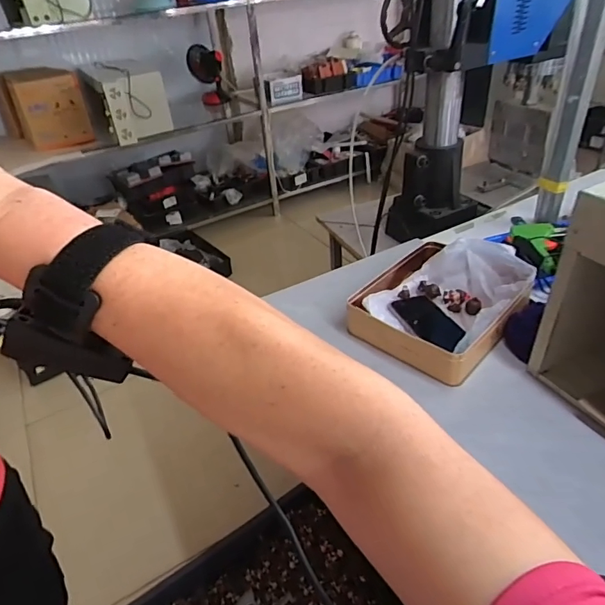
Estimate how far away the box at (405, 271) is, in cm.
79.2
